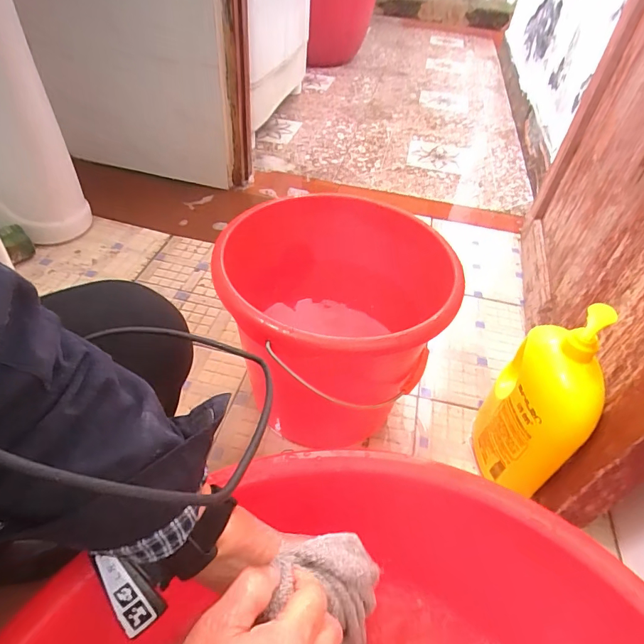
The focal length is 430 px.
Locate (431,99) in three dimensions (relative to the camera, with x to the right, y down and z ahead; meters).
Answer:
(0.569, -1.151, 2.210)

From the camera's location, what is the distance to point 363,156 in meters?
1.442

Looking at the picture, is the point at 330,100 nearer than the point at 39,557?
No

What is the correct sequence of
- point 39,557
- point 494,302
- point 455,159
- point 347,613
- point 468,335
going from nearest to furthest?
1. point 347,613
2. point 39,557
3. point 468,335
4. point 494,302
5. point 455,159

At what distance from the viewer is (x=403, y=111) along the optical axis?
1935mm

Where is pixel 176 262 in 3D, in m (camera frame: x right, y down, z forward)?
(-0.313, -0.128, 0.918)

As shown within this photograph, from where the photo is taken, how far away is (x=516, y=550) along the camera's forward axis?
421mm

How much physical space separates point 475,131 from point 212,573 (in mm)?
1935

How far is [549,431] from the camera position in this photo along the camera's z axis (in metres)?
0.498

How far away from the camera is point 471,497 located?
411 millimetres

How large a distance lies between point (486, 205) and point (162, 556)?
4.158 ft

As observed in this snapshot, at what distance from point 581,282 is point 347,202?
40.4 centimetres

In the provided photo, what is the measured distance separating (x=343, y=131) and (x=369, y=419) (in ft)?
4.243

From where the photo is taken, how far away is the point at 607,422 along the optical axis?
0.474 metres

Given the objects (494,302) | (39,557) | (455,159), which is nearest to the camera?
(39,557)

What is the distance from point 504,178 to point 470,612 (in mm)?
1320

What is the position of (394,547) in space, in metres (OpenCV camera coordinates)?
(0.079, 0.245, 0.463)

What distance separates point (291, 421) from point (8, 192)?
71.8 cm

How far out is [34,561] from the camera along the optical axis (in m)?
0.478

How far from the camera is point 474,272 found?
101.1 cm

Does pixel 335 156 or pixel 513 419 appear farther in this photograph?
pixel 335 156

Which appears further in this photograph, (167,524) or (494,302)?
(494,302)

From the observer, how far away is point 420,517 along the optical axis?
43.4cm
